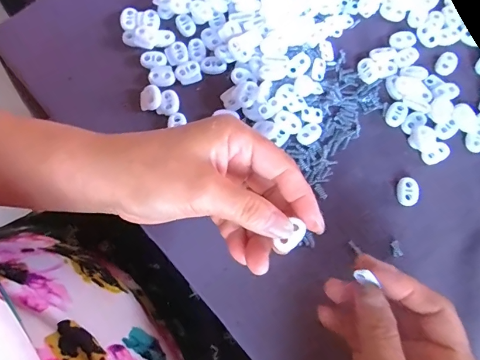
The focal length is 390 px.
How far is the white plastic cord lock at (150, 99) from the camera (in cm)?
32.3
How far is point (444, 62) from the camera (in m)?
0.333
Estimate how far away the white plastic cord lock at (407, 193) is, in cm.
30.5
